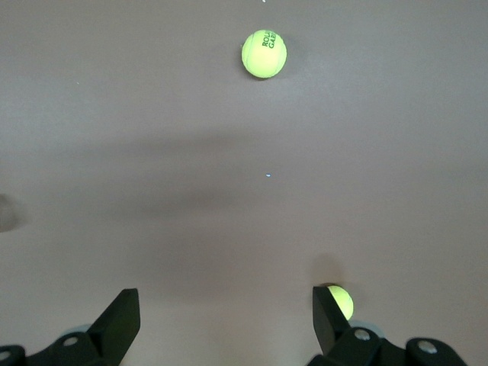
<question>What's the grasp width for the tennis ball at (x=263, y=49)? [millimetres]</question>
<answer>Approx. 66mm</answer>
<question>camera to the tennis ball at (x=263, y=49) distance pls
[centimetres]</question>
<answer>Approx. 42.4cm</answer>
